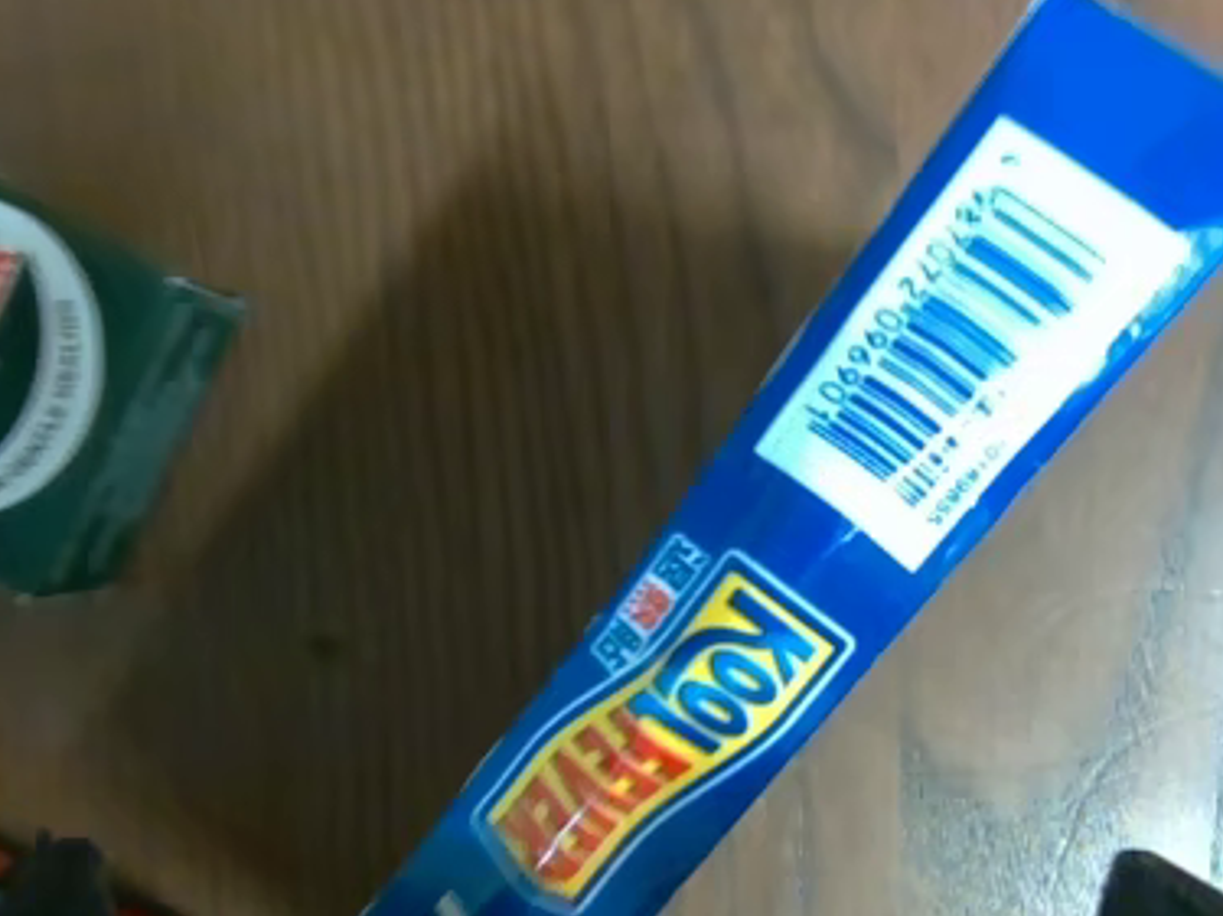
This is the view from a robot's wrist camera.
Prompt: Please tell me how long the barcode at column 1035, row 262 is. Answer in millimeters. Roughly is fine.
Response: 34 millimeters.

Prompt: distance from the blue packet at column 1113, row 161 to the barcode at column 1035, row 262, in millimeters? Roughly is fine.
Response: 10 millimeters.

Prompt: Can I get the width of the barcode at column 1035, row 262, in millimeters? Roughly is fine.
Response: 18 millimeters.

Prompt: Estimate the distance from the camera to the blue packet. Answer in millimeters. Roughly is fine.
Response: 84 millimeters.

